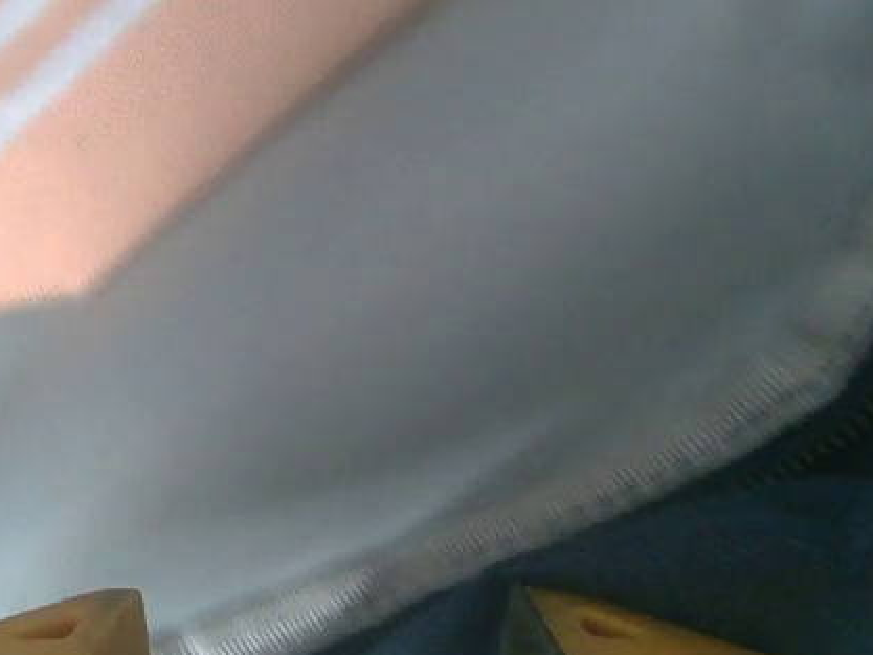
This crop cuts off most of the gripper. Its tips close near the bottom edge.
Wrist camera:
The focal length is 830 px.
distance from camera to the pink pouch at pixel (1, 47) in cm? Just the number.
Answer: 11.9
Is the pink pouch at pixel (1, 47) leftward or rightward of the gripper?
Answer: left
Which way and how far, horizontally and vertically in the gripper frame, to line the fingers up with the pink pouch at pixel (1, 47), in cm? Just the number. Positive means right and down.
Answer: (-4.8, -5.6)
